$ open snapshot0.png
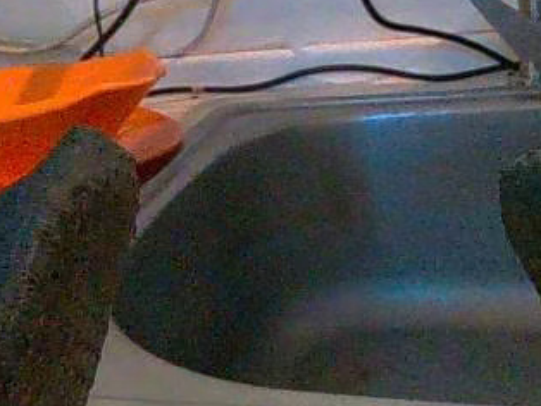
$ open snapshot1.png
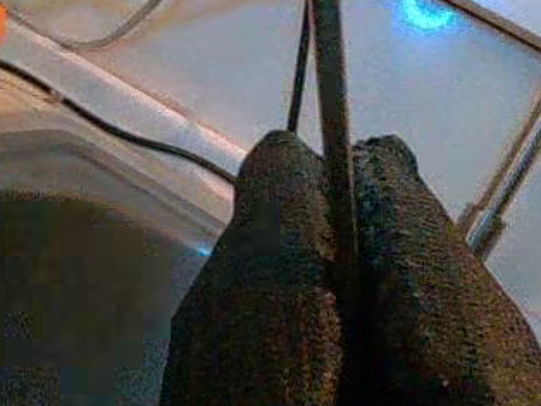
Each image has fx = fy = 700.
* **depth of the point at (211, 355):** 0.064 m.
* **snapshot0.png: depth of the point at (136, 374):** 0.235 m.
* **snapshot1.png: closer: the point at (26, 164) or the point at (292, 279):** The point at (292, 279).
